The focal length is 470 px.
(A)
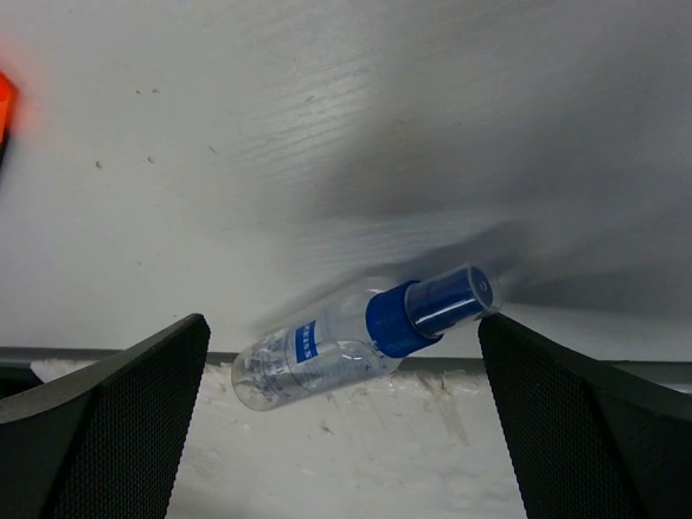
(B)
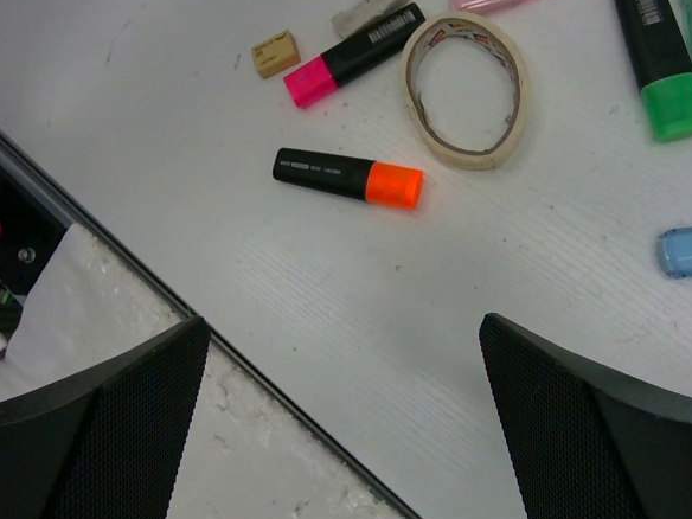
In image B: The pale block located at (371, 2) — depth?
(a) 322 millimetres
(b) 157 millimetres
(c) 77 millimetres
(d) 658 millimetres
(a)
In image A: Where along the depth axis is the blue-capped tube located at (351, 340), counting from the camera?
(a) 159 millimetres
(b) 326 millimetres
(a)
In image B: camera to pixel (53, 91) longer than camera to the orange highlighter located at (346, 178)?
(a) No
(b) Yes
(b)
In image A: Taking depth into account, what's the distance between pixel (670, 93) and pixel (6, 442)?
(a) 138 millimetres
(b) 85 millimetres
(a)
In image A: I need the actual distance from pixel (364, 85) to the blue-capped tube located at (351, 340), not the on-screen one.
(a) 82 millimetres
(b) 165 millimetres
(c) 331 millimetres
(a)
